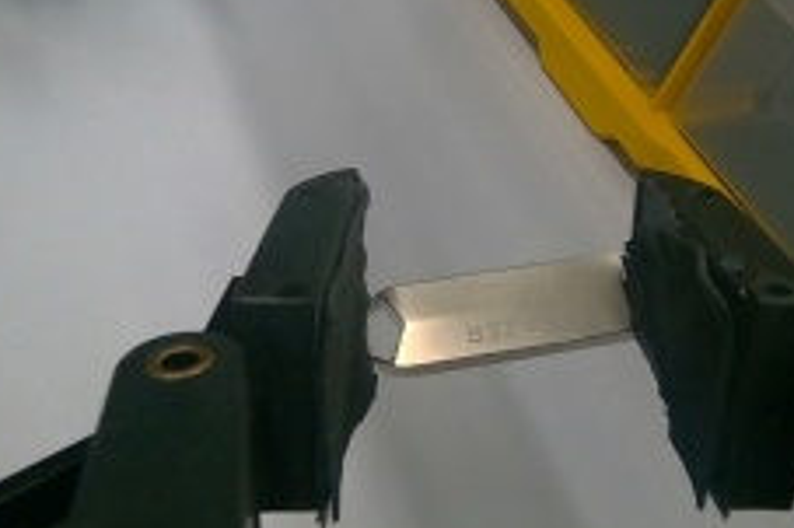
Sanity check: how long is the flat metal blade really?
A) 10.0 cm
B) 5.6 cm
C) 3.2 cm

C) 3.2 cm

